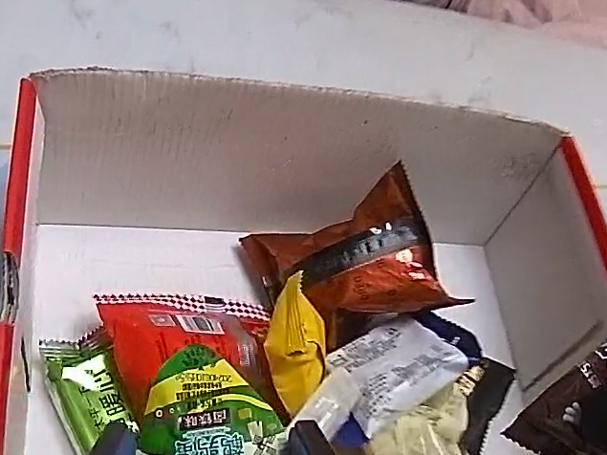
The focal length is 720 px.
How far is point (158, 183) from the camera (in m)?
0.367
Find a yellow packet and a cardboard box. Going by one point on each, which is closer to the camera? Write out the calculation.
Yellow packet: pixel (295, 345), depth: about 30.0 cm
Cardboard box: pixel (295, 130), depth: about 34.3 cm
Depths: 30.0 < 34.3
Closer: yellow packet
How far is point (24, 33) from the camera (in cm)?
47.1
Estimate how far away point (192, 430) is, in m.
0.152
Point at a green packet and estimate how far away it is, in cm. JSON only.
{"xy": [88, 397], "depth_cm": 31.6}
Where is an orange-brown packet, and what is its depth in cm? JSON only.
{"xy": [362, 254], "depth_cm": 34.1}
